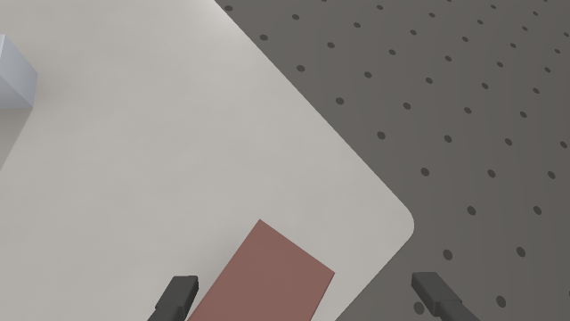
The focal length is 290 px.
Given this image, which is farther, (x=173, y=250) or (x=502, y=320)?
(x=502, y=320)

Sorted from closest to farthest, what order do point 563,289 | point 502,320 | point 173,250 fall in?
point 173,250 → point 502,320 → point 563,289

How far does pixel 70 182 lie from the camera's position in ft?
0.681

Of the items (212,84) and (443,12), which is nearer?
(212,84)

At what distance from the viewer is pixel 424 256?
0.236m

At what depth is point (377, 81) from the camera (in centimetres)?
30.9

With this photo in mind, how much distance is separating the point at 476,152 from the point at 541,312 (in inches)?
5.72

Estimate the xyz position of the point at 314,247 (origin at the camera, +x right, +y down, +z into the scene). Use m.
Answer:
(0.023, 0.067, 0.222)

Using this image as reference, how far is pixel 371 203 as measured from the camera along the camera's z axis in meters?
0.247

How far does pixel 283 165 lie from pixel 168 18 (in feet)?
0.632

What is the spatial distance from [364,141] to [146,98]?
200mm

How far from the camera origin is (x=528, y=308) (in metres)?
0.235

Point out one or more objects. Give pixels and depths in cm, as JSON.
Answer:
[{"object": "box", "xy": [265, 282], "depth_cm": 12.1}]

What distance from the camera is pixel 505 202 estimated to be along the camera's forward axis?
27.5 centimetres

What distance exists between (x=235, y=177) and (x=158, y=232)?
0.224ft

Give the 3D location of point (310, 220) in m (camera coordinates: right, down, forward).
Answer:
(0.020, 0.048, 0.230)

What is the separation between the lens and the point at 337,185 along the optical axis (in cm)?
24.7

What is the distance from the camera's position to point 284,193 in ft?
0.772
